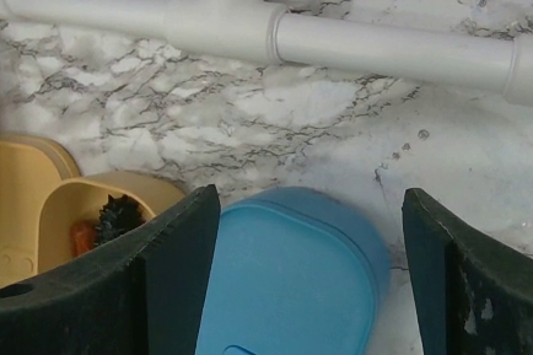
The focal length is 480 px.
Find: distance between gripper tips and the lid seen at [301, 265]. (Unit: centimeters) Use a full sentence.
The distance from the fingertips to the lid seen at [301, 265] is 10.2 cm.
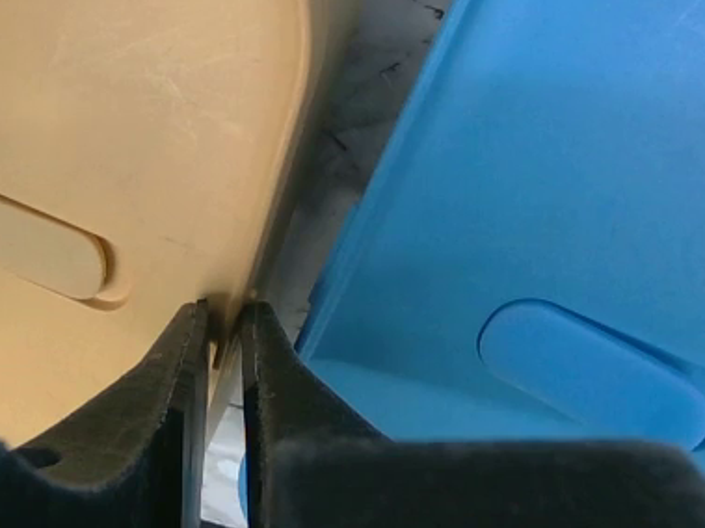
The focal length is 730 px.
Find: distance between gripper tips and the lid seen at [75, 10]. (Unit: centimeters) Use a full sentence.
The distance from the fingertips to the lid seen at [75, 10] is 6.7 cm.
